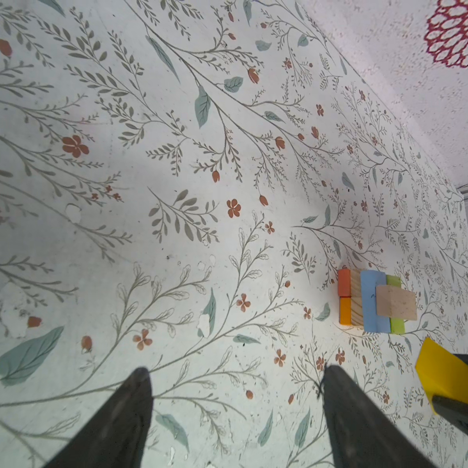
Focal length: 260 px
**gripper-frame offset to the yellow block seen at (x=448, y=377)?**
right by 15.4 cm, down by 8.7 cm, forward by 6.3 cm

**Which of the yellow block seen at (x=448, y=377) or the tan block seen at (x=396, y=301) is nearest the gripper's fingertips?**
yellow block

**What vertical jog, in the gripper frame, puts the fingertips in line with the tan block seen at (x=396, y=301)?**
down by 9.3 cm

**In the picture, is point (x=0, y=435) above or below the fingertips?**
below

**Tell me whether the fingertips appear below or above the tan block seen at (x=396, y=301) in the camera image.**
below

